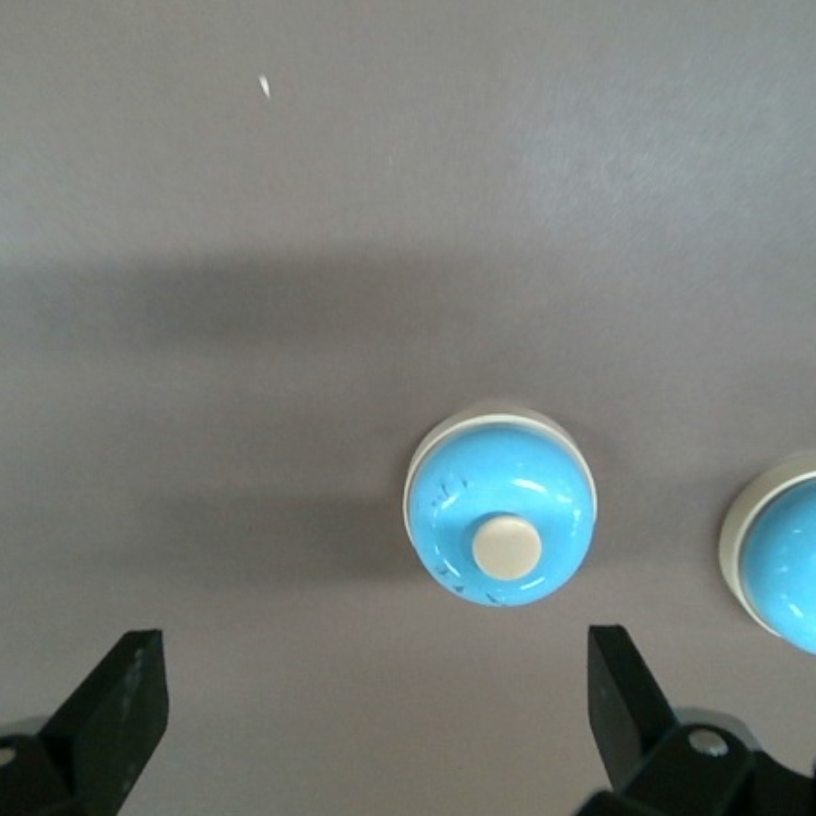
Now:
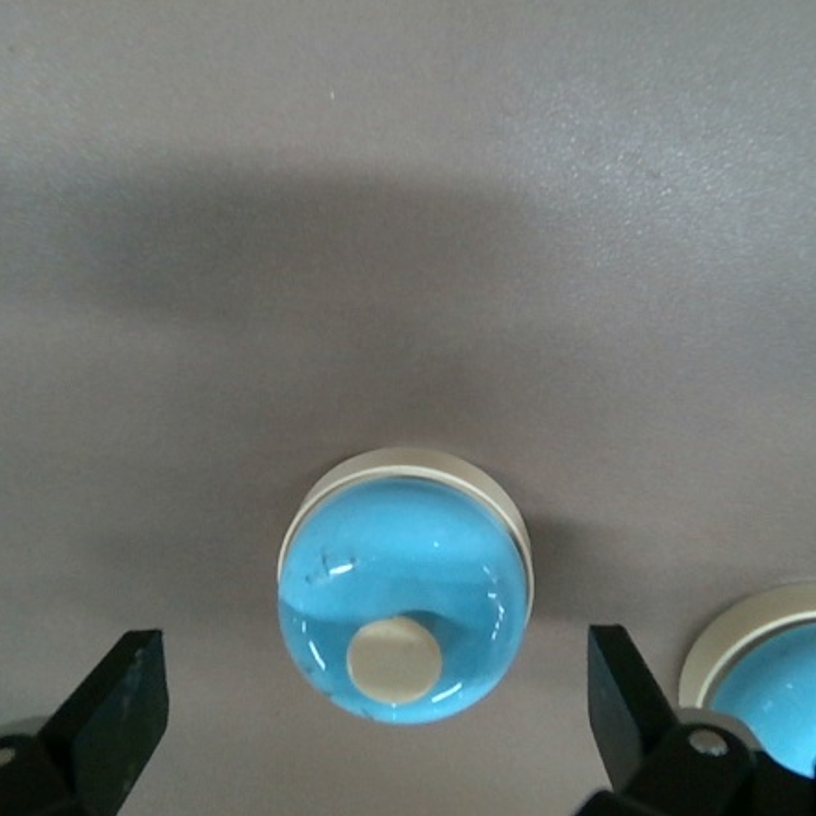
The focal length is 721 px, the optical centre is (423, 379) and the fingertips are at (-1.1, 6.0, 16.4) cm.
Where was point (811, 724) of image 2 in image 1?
out of view
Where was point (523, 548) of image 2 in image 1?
[582, 462]
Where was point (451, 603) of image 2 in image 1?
[540, 505]
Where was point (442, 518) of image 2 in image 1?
[521, 447]
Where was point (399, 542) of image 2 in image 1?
[495, 466]
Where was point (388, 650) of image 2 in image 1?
[502, 541]
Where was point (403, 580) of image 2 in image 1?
[503, 492]
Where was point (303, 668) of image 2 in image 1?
[436, 572]
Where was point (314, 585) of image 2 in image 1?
[439, 506]
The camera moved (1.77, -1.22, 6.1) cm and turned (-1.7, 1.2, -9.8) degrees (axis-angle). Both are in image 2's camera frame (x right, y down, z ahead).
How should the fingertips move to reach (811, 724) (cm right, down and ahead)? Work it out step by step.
Match in image 1: out of view, so can't triangulate
Estimated depth ≈ 15.7 cm
Right of the camera ≈ 8.6 cm
Down from the camera ≈ 7.6 cm
Offset = (right, down, depth) - fingertips = (8.6, 7.6, 15.7) - (-1.1, 6.0, 16.4) = (9.7, 1.6, -0.7) cm
Would closing now pinch that exact spot? no
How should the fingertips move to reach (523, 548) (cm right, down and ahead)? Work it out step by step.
Match in image 1: (582, 462)
Lens distortion: small
Without the rotation = (582, 462) rotated by (1.7, -1.2, 9.8) degrees = (551, 465)
Parallax in y = 465 - 548 = -83 px
Pixels from centre = 465 - 379 = 86 px
Depth = (focal length * move down - pixels from centre * move ahead) / parallax = (721 * (-1.22) - 86 * 6.1) / (-83) = (-879.62 - 524.6) / (-83) = -1404.22 / (-83) = 16.9 cm
Right of the camera = (x - centre x) * depth / focal length = (523 - 423) * 16.9 / 721 = 2.3 cm
Down from the camera = (y - centre y) * depth / focal length = (548 - 379) * 16.9 / 721 = 4.0 cm
Offset = (right, down, depth) - fingertips = (2.3, 4.0, 16.9) - (-1.1, 6.0, 16.4) = (3.4, -2.0, 0.5) cm
Would closing now pinch that exact spot? no
